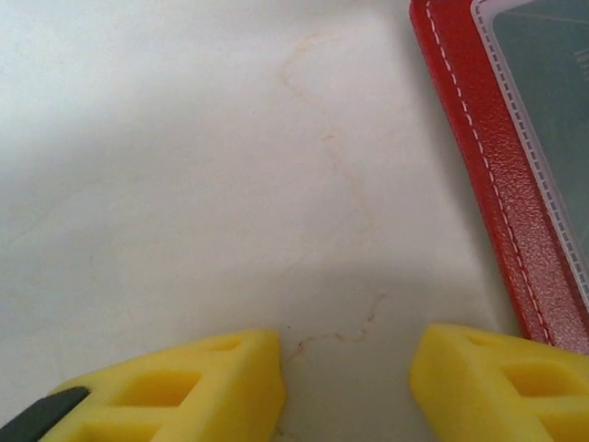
With respect to the gripper tips, the lateral displacement of the red stitched card holder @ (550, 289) is four centimetres right.
Along the camera's viewing axis, the red stitched card holder is eight centimetres out.
